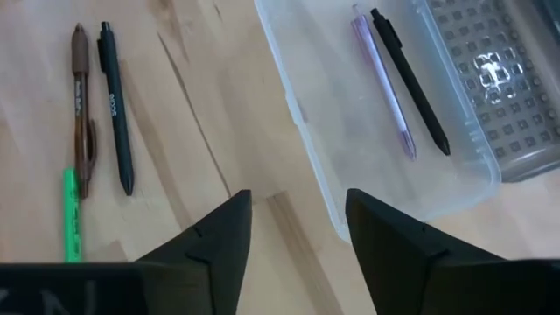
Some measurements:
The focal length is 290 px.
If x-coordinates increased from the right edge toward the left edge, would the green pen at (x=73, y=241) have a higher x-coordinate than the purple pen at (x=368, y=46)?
yes
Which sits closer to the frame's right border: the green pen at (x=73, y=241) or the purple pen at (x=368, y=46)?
the purple pen
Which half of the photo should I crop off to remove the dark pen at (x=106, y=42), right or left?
left
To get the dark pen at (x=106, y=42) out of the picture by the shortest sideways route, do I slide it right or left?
left
